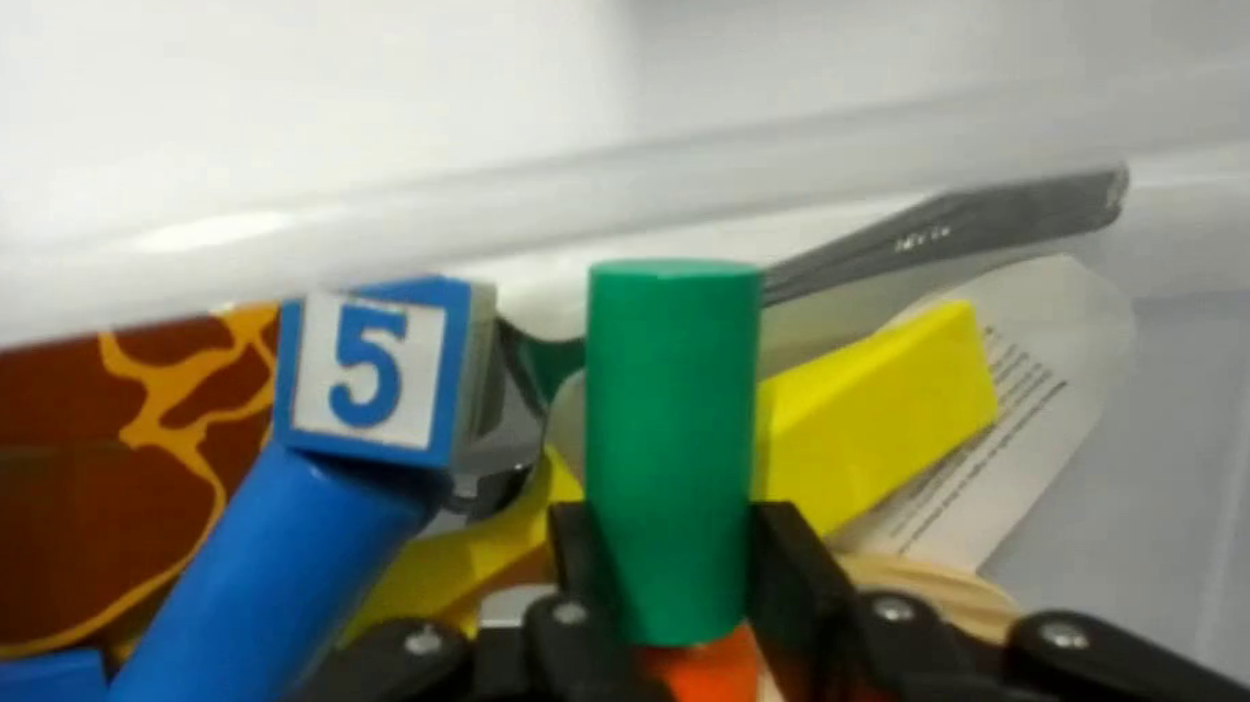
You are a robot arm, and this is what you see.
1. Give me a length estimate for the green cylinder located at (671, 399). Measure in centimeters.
Roughly 6.2 cm at its longest.
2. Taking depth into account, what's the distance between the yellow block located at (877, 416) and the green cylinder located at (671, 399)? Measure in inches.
Roughly 2.3 in.
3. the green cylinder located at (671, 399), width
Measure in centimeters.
Around 2.7 cm, I'd say.
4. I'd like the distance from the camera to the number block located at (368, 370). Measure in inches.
I'd estimate 6.2 in.
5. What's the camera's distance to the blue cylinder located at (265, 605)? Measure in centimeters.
The blue cylinder located at (265, 605) sits about 16.8 cm away.
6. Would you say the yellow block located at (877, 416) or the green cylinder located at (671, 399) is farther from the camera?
The yellow block is the more distant one.
